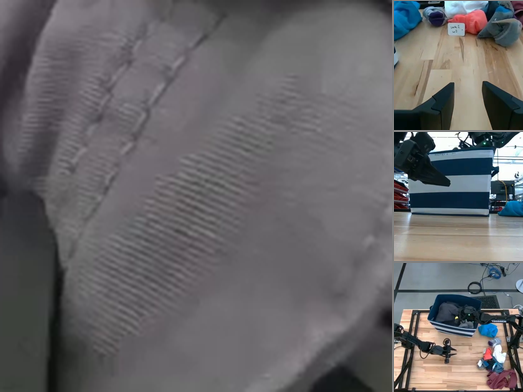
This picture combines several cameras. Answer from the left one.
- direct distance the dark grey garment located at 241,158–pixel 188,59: 1.3 cm
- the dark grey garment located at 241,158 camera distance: 7.7 cm
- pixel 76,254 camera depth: 8.2 cm
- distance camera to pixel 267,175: 7.6 cm
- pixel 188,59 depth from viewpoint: 8.4 cm
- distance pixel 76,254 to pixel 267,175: 2.1 cm
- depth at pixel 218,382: 7.0 cm
